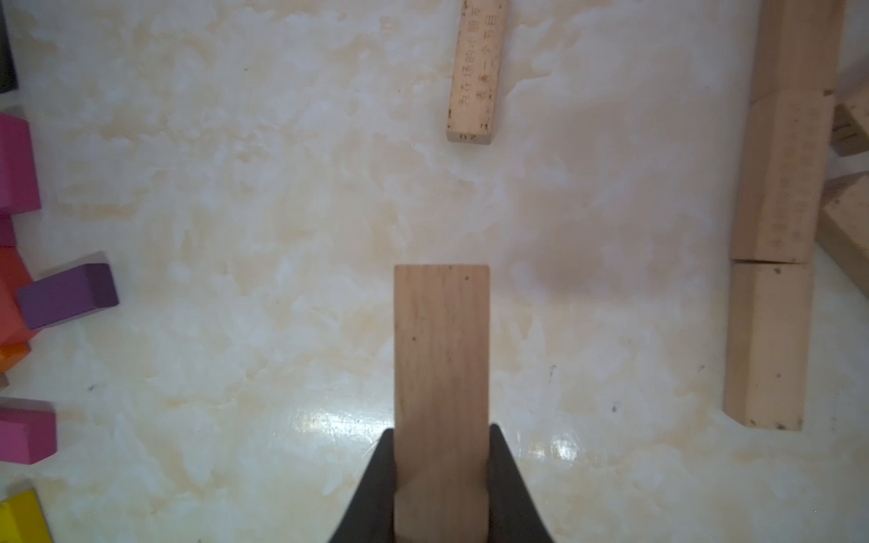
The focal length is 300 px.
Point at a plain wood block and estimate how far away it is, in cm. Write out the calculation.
Position in the image: (771, 289)
Opposite edges: (763, 428), (773, 264)
Size in the image = sqrt((773 - 763)^2 + (428 - 264)^2) = 164 px
Actual size ≈ 7.5 cm
Distance from the camera = focal length * actual size / size in the image = 300 * 7.5 / 164 = 13.7 cm
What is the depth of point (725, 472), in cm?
16.5
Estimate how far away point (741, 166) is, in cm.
15.8
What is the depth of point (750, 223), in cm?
15.1
